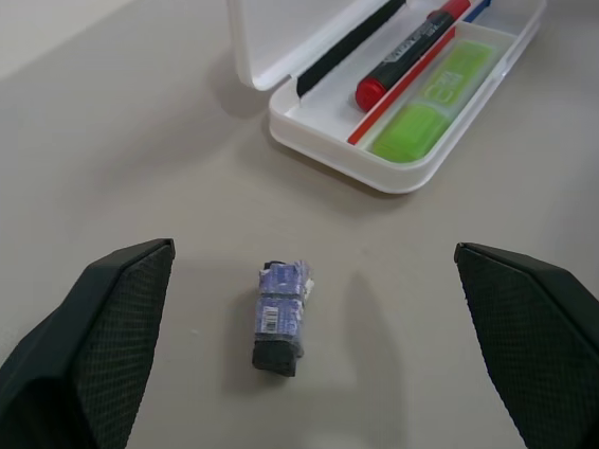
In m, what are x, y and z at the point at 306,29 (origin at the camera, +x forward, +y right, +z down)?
(0.214, 0.003, -0.100)

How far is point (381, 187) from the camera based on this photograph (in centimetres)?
18.2

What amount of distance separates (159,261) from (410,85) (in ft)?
0.583

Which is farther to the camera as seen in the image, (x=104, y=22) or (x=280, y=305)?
(x=104, y=22)

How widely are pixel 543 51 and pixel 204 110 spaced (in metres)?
0.193

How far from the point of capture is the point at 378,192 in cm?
18.4

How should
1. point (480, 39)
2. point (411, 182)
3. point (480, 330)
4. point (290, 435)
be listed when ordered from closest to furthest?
point (480, 330) < point (290, 435) < point (411, 182) < point (480, 39)

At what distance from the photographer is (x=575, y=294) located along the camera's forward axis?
0.230 feet

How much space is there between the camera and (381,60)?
0.243 metres

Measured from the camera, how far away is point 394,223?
17.2cm

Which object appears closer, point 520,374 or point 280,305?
point 520,374

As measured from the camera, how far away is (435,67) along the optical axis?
0.755 ft

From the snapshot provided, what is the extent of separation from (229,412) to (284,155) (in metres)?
0.118

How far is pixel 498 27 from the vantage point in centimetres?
25.5

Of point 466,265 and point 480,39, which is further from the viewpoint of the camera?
point 480,39

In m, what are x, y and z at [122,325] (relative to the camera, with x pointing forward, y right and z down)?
(0.070, -0.030, 0.017)

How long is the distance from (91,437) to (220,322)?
8.8 centimetres

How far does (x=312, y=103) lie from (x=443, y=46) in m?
0.088

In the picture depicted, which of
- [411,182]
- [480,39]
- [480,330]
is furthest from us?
[480,39]

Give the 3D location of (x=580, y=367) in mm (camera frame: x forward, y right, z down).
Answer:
(62, 42, 21)

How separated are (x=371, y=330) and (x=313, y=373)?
0.082ft

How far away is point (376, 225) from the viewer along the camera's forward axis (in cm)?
17.3

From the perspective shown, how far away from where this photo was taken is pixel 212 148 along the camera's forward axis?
0.207 meters
